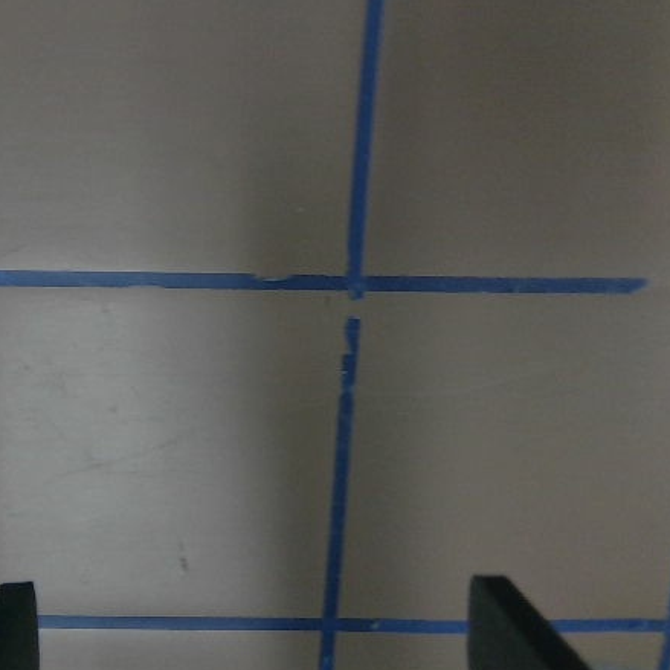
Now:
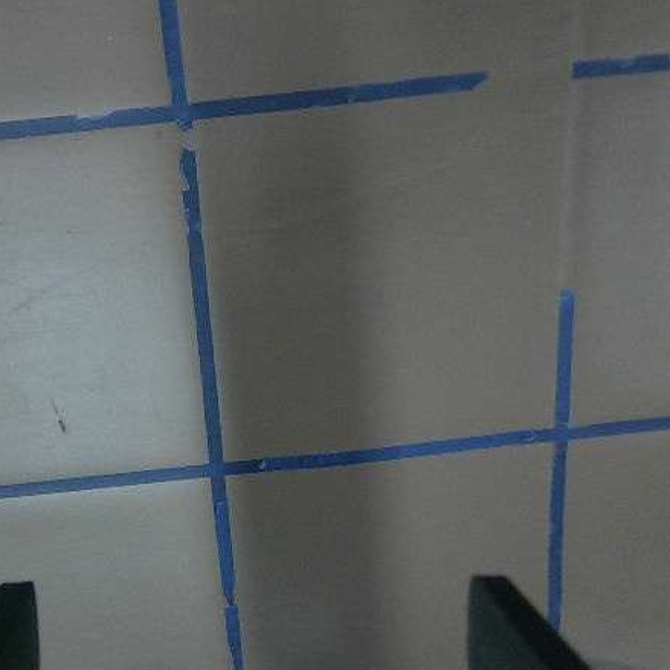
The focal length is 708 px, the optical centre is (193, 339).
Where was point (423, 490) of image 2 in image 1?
hidden
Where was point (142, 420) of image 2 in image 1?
[261, 566]
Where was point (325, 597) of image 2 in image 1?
out of view
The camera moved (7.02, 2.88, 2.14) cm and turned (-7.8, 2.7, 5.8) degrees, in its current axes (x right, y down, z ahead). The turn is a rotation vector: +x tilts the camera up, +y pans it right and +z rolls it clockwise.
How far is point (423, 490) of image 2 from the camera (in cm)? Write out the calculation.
Same point in image 1: hidden, so can't triangulate
Depth by eye ≈ 50.5 cm
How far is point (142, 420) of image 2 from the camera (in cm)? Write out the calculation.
Same point in image 1: (261, 566)
Lens distortion: small
Without the rotation = (261, 566) rotated by (7.8, -2.7, -5.8) degrees = (243, 457)
Shift in x = 243 − 142 = 101 px
Pixels from centre = 243 − 193 = 50 px
Depth = (focal length × move right − pixels from centre × move ahead) / shift = (708 × 7.02 − 50 × 2.14) / 101 = (4970.16 − 107) / 101 = 4863.16 / 101 = 48.2 cm
